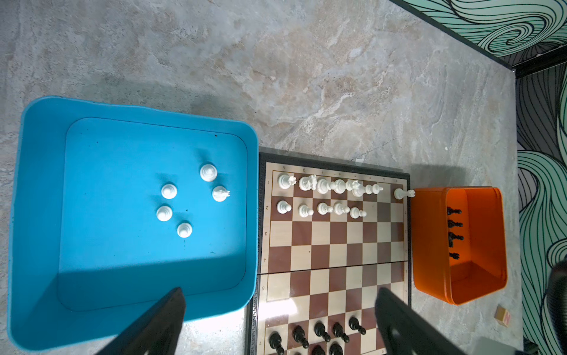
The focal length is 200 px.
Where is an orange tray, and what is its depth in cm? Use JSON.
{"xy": [478, 277], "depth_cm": 42.1}
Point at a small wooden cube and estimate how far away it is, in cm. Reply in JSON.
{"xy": [503, 316], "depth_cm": 46.1}
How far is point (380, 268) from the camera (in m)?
0.32
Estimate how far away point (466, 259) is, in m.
0.43
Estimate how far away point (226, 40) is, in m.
0.27
